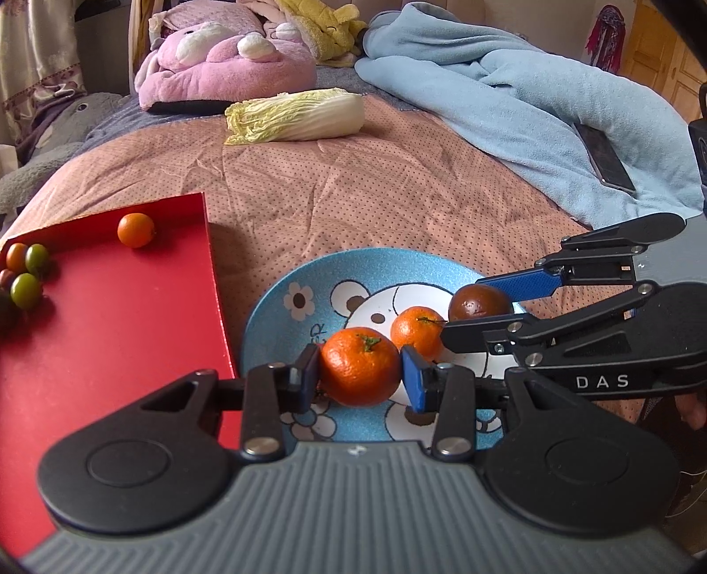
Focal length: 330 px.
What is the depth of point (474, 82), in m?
0.496
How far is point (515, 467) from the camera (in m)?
0.048
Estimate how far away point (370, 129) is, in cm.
50.0
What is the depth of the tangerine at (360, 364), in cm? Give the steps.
True size ≈ 3.6 cm
Edges: (360, 327), (360, 406)
Size in the image = 406 - 327 = 79 px
Distance from the camera = focal length × true size / size in the image = 330 × 3.6 / 79 = 15.0 cm
